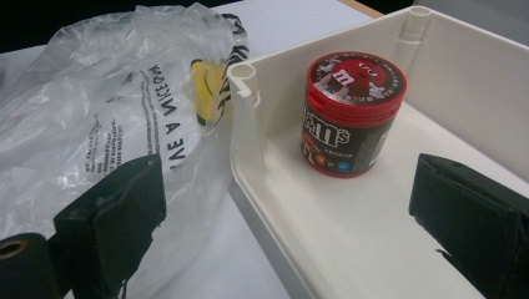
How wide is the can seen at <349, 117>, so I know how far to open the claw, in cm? 5.8 cm
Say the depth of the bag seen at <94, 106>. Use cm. 24.9 cm
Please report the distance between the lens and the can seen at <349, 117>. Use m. 0.166 m
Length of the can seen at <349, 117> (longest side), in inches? 3.6 in
